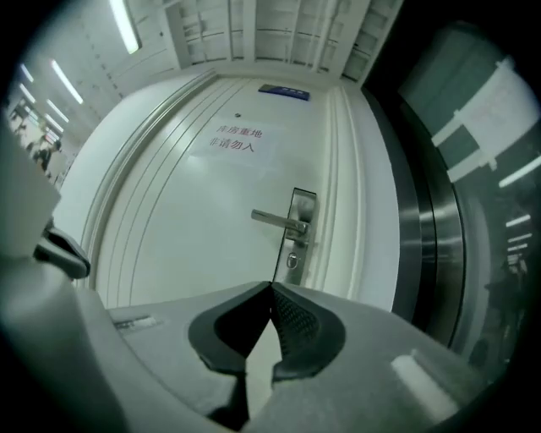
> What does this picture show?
A fisheye view from a gripper facing a closed white door with a metal lever, a paper sign with red Chinese writing and a small blue plate, with a dark reflective glass panel to the right.
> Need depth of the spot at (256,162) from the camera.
38.5 cm
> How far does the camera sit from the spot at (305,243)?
31.4 cm
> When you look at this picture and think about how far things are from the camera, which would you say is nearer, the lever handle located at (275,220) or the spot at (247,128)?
the lever handle located at (275,220)
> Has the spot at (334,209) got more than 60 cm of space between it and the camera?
no
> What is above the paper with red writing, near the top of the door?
A small dark blue plate
